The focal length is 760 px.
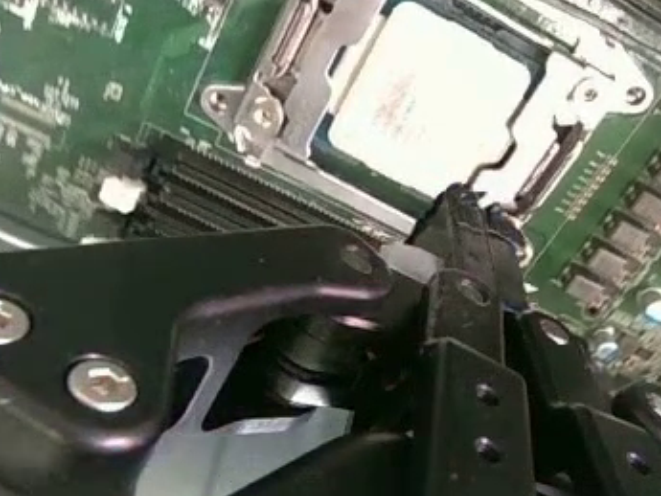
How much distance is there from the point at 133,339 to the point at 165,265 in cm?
1.5

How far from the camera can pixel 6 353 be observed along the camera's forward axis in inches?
2.74

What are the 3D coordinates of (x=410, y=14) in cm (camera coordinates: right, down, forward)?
(1.9, -5.5, 18.1)

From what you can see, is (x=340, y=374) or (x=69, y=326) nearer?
(x=69, y=326)

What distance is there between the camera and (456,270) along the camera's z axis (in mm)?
126

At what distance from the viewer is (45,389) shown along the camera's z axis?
0.068m

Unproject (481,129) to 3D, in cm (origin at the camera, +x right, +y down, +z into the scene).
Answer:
(3.9, -3.0, 19.4)

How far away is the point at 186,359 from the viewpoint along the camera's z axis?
0.088m

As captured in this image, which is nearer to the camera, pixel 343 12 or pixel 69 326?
pixel 69 326

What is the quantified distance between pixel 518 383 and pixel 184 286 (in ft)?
0.139

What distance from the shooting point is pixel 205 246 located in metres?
0.097

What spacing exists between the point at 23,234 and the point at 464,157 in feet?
0.424

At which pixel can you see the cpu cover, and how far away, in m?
(303,22), 0.188 m

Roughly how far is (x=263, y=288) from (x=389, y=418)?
0.92 inches

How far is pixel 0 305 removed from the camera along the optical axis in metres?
0.074

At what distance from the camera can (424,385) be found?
9.0cm

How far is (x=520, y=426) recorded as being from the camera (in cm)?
8.6

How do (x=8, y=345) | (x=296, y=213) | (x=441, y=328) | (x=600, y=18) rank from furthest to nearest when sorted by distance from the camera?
1. (x=296, y=213)
2. (x=600, y=18)
3. (x=441, y=328)
4. (x=8, y=345)
